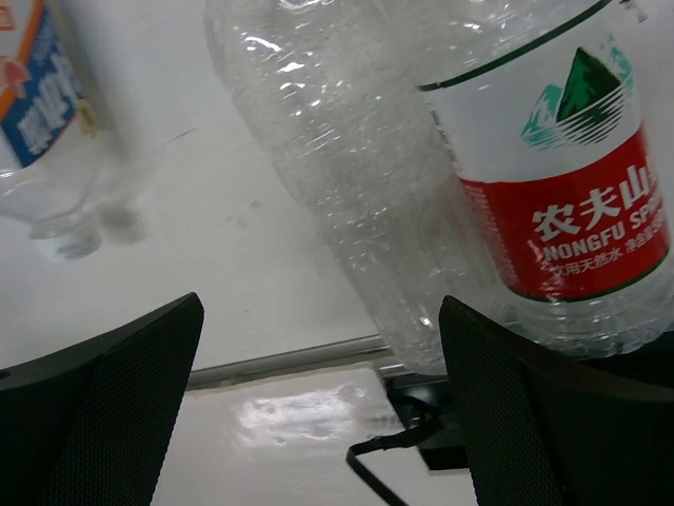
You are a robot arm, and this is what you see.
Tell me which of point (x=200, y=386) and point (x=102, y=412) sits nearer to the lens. Point (x=102, y=412)
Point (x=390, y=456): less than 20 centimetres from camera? No
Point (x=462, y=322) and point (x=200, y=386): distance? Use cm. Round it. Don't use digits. Twenty-seven centimetres
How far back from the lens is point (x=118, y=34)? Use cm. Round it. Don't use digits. Nineteen centimetres
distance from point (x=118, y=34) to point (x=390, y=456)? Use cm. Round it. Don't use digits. Thirty-three centimetres
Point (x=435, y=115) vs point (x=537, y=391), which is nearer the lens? Point (x=537, y=391)
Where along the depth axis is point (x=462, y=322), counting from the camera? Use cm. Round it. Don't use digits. Twelve centimetres
